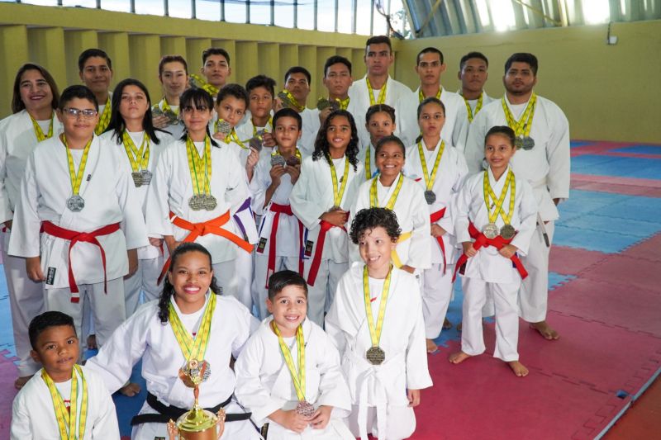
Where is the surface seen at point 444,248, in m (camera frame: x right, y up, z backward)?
(0.88, -0.22, -4.37)

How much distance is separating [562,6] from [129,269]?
17.6m

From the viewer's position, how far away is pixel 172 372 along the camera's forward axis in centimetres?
276

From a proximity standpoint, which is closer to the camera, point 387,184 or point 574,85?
point 387,184

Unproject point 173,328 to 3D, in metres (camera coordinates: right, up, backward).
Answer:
(-0.77, -0.53, -2.76)

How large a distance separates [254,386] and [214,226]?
48.1 inches

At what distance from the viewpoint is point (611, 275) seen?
19.9 feet

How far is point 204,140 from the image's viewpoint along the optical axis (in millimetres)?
3754

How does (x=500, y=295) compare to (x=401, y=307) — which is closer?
(x=401, y=307)

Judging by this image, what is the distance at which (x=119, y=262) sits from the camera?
3479mm

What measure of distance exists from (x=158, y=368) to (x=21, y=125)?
76.0 inches

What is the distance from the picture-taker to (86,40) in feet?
45.6

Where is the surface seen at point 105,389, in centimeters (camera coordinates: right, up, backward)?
(-101, -76, -255)

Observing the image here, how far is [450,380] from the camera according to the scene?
12.7 ft

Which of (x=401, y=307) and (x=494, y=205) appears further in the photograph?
(x=494, y=205)

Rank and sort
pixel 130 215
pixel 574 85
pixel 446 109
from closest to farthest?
pixel 130 215 < pixel 446 109 < pixel 574 85

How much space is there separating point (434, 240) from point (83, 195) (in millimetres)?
2487

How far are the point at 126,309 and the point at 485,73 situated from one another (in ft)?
12.0

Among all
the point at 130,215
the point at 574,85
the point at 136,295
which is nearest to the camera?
the point at 130,215

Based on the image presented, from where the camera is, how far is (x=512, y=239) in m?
4.07

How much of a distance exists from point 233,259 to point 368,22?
18945mm

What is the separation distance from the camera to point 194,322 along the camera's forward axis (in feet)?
9.25

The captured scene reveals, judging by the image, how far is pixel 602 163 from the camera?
1392cm
